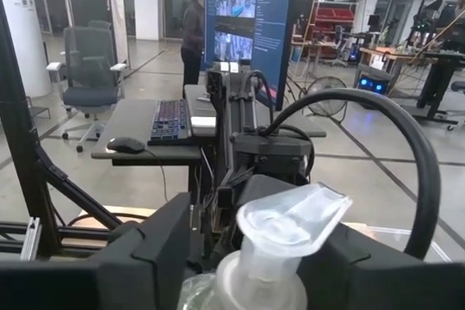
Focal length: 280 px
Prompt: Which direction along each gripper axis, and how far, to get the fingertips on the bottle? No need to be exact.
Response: right by 0 cm / down by 1 cm / back by 4 cm

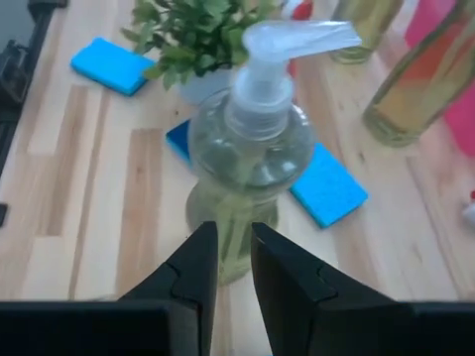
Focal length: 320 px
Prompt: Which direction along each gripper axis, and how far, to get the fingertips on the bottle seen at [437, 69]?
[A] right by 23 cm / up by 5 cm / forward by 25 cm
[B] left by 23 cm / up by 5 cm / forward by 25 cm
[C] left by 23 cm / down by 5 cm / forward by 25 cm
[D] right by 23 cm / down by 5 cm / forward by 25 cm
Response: [A] right by 23 cm / up by 5 cm / forward by 25 cm

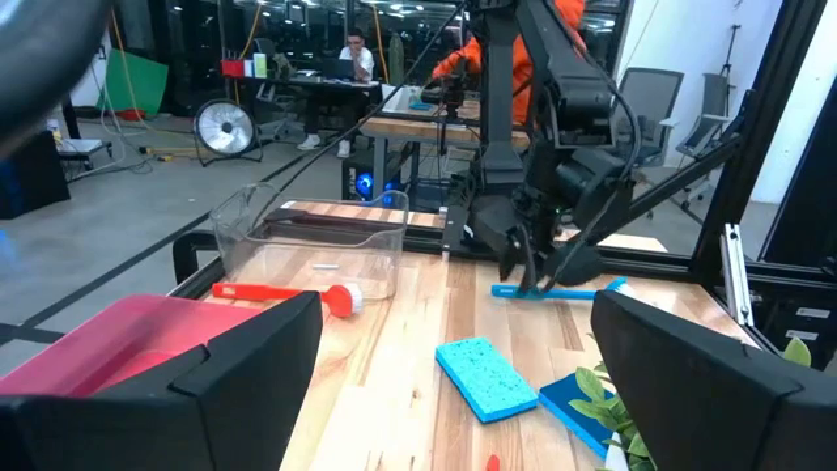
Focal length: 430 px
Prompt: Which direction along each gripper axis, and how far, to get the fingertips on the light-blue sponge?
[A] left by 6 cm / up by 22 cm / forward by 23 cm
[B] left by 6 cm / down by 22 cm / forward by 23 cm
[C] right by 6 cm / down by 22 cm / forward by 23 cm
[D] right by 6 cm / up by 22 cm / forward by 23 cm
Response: [C] right by 6 cm / down by 22 cm / forward by 23 cm

